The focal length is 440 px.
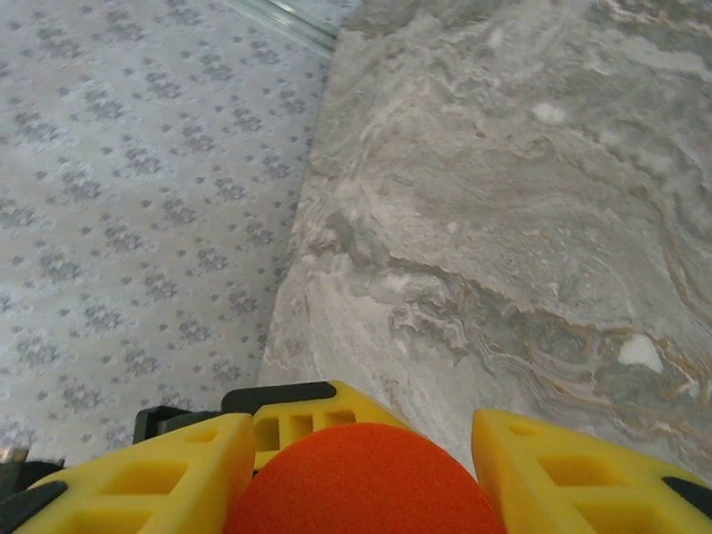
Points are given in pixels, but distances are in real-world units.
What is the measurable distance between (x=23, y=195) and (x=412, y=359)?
1.783ft

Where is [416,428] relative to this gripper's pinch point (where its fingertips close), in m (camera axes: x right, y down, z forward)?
(0.048, 0.097, 0.263)

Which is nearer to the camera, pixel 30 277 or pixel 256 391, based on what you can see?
pixel 256 391

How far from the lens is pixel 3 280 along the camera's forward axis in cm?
55.5

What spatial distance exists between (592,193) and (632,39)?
100mm

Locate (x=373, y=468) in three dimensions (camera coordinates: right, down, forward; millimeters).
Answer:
(3, 35, 75)

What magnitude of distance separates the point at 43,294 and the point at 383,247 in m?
0.47

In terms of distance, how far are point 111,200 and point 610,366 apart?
2.072 feet

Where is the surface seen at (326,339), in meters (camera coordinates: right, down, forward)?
(-0.037, 0.086, 0.516)

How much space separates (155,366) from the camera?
654 mm

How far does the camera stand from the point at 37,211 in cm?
56.8

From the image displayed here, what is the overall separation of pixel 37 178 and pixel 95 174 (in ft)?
0.22

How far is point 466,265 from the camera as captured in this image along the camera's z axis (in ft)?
1.15

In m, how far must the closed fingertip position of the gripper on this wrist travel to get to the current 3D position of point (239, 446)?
0.03

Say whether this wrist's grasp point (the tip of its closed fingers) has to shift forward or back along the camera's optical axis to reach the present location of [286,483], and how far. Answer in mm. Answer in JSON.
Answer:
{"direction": "back", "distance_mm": 19}

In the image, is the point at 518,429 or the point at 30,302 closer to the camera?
the point at 518,429

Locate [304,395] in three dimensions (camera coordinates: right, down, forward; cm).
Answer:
(-1.8, 4.3, 14.7)

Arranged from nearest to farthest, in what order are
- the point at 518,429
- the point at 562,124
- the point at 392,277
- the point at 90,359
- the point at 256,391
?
1. the point at 518,429
2. the point at 256,391
3. the point at 562,124
4. the point at 392,277
5. the point at 90,359

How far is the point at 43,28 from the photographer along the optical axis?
1.836 feet

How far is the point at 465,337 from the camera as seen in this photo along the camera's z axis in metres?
0.34

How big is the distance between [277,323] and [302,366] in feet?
0.38

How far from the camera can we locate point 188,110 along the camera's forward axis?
65.6 cm

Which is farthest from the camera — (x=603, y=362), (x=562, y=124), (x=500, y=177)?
(x=500, y=177)

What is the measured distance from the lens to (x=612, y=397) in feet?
0.77

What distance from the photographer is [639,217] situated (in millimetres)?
244

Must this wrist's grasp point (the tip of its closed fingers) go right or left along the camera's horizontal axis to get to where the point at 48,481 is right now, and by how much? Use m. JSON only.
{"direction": "left", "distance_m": 0.048}

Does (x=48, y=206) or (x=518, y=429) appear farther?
(x=48, y=206)
